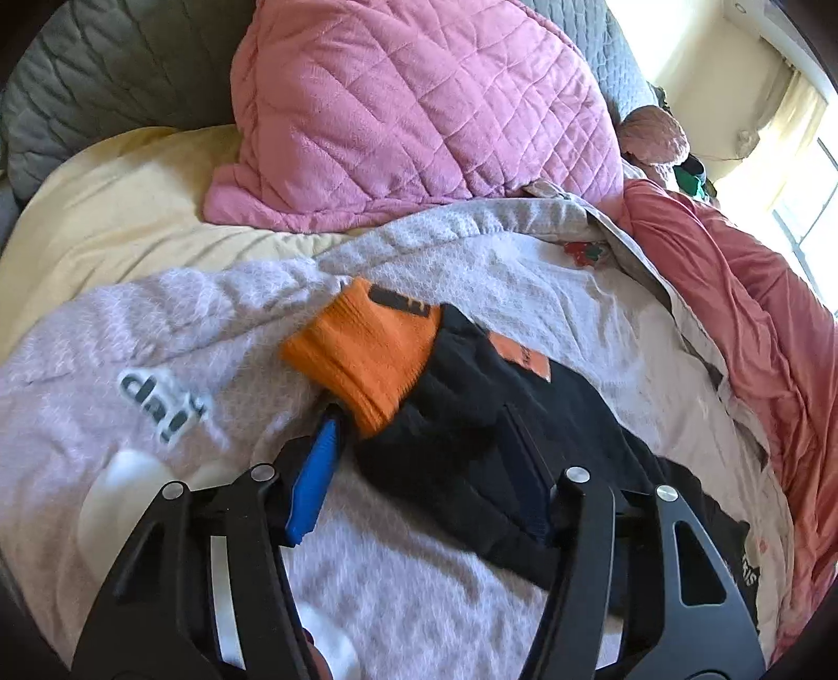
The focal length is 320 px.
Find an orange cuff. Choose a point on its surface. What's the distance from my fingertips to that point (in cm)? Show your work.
Where the fingertips would meet: at (417, 418), depth ≈ 13.1 cm
Orange cuff: at (366, 351), depth ≈ 12.0 cm
Forward = object depth - fingertip depth = 12.0 - 13.1 = -1.1 cm
Right of the fingertips ≈ -1.9 cm
Down from the fingertips ≈ -2.8 cm
Total distance = sqrt(forward^2 + right^2 + down^2) = sqrt((-1.1)^2 + (-1.9)^2 + (-2.8)^2) = 3.6 cm
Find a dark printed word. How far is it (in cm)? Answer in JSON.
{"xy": [162, 403], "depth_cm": 8.7}
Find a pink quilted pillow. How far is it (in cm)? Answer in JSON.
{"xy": [419, 110], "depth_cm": 21.1}
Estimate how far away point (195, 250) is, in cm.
14.3
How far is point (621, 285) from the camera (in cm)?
32.2
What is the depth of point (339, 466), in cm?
10.9
